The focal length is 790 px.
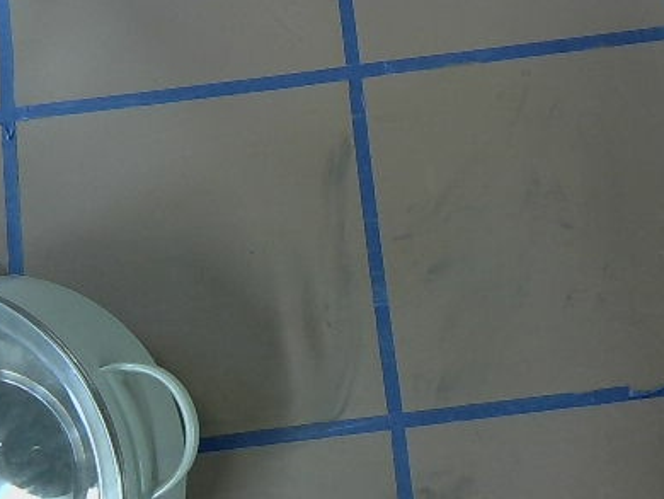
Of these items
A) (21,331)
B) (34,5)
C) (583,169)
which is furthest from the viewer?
(34,5)

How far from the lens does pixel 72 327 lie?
1.403 ft

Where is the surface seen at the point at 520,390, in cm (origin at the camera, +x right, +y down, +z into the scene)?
(12.4, 9.3, 51.6)

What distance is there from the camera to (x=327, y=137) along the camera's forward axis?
0.539 metres

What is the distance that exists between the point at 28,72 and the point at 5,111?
0.031 metres

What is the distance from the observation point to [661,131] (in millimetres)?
525

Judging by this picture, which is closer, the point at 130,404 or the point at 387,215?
the point at 130,404

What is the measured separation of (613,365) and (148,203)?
0.330m

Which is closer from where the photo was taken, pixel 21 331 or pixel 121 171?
pixel 21 331

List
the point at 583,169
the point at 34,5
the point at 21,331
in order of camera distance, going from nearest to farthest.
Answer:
the point at 21,331
the point at 583,169
the point at 34,5

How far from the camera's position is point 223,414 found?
527 mm

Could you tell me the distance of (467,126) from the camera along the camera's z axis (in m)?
0.534

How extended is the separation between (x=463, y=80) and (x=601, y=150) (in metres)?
0.105

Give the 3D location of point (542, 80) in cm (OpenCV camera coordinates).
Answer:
(14.5, -11.6, 53.3)

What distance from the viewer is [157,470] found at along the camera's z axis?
42.1cm

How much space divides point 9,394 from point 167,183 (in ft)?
0.545

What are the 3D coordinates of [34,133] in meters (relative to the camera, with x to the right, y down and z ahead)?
(-0.206, -0.080, 0.552)

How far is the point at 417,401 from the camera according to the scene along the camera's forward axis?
0.520 meters

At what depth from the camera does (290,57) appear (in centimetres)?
54.6

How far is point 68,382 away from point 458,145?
0.289 meters

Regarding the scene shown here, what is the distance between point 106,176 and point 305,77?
0.153 metres

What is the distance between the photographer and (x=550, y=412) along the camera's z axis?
20.22 inches

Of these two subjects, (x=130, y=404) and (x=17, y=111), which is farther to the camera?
(x=17, y=111)
